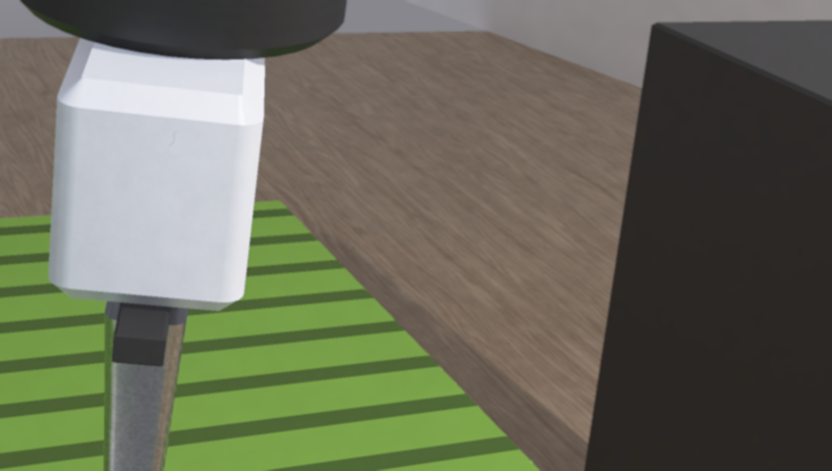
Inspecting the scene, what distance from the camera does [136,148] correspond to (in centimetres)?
24.9

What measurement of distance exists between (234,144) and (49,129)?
3.514 m

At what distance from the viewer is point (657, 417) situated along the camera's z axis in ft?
5.514

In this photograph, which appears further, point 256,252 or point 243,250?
point 256,252

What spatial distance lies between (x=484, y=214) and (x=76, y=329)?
2446 millimetres

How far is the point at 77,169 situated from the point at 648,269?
1464 mm

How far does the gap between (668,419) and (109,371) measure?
1.437 meters

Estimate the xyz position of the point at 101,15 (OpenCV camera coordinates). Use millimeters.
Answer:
(-55, -39, 259)

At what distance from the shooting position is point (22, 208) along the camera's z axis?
123.26 inches

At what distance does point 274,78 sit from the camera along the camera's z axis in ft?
13.973

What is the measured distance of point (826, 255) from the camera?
4.588 ft

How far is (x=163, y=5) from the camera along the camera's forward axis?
257 mm

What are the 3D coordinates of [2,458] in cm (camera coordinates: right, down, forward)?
(-22.1, 11.9, 78.8)

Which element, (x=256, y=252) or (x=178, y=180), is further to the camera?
(x=256, y=252)

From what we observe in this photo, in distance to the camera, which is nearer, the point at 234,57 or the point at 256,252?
the point at 234,57

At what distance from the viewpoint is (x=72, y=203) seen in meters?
0.253

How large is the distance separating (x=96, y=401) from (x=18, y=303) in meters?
0.147

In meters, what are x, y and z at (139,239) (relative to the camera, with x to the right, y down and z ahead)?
(-0.048, 0.001, 0.257)

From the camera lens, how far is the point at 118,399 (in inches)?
11.04

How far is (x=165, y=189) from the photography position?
9.96 inches

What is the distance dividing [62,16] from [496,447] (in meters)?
0.617
